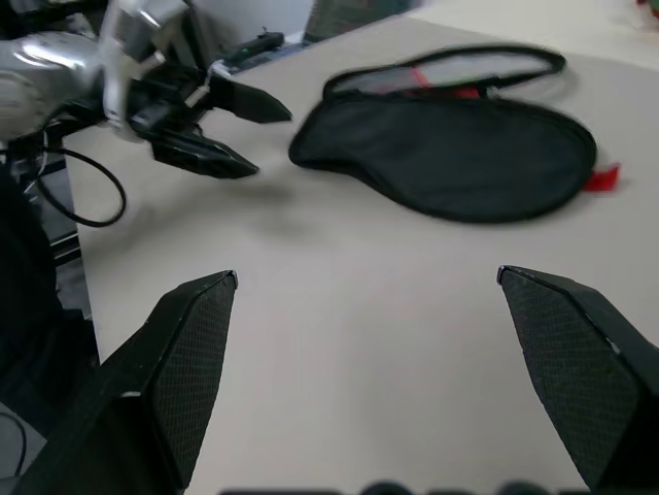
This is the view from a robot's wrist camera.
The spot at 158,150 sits 32.3 cm from the camera.
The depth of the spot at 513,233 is 28.3 cm.
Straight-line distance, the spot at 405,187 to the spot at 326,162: 8.9 cm.
